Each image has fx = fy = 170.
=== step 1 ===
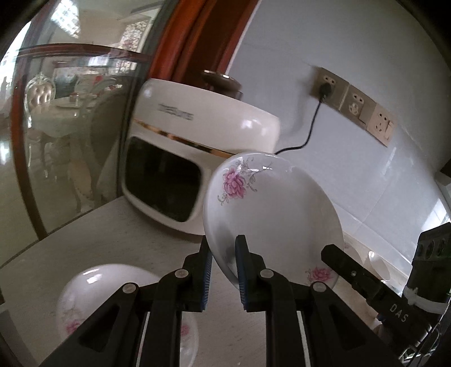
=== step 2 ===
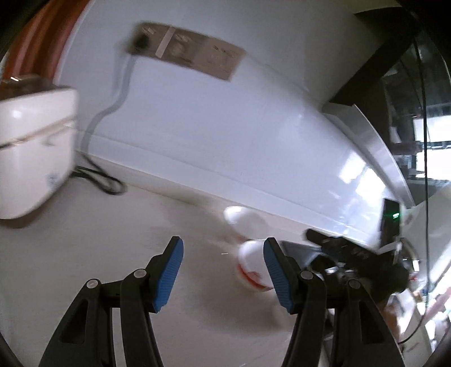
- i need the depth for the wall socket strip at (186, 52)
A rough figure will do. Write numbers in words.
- two hundred seventy-six millimetres
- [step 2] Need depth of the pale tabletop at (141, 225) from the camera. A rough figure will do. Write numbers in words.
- three hundred thirteen millimetres
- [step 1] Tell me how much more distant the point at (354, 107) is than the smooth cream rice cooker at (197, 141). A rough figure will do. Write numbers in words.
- one hundred twenty-one millimetres
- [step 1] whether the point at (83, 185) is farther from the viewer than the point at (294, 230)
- yes
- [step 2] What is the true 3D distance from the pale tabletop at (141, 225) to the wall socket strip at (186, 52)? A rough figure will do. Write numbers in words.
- three hundred eighty millimetres
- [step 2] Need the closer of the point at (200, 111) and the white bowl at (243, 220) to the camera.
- the point at (200, 111)
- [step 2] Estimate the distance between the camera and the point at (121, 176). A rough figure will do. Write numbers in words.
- three hundred ninety-eight millimetres
